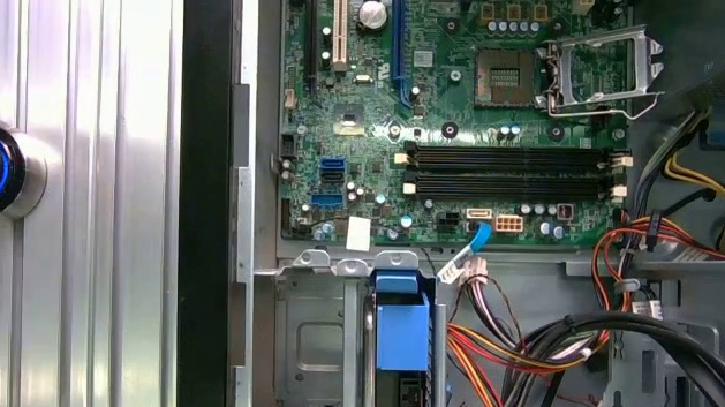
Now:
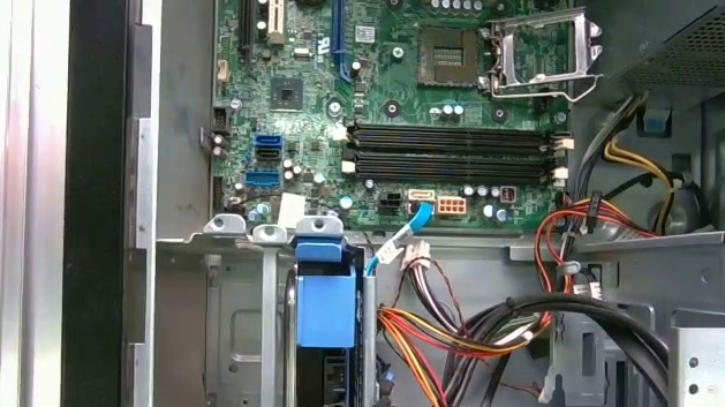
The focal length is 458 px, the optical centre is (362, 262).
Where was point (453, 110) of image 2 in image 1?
[510, 129]
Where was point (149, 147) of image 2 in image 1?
[247, 192]
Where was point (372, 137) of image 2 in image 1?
[431, 159]
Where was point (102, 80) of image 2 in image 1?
[208, 136]
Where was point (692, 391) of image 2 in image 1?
out of view
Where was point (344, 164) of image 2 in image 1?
[405, 186]
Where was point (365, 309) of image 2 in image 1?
[437, 335]
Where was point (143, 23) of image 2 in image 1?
[242, 82]
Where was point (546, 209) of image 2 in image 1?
[604, 225]
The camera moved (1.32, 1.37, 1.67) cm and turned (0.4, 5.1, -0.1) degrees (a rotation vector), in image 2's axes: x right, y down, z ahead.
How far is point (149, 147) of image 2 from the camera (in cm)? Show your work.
In image 1: (247, 192)
Lens distortion: small
With the camera's turn undone = (247, 192) rotated by (-0.4, -5.1, 0.1) degrees = (203, 193)
Parallax in x = 203 − 149 = 54 px
Pixels from centre = 203 − 362 = -159 px
Depth = (focal length × move right − pixels from centre × move ahead) / parallax = (458 × 1.32 − (-159) × 1.67) / 54 = (604.56 − (-265.53)) / 54 = 870.09 / 54 = 16.1 cm
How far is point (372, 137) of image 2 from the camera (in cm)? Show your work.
In image 1: (431, 159)
Lens distortion: small
With the camera's turn undone = (431, 159) rotated by (-0.4, -5.1, 0.1) degrees = (390, 163)
Parallax in y = 163 − 137 = 26 px
Pixels from centre = 163 − 262 = -99 px
Depth = (focal length × move down − pixels from centre × move ahead) / parallax = (458 × 1.37 − (-99) × 1.67) / 26 = (627.46 − (-165.33)) / 26 = 792.79 / 26 = 30.5 cm
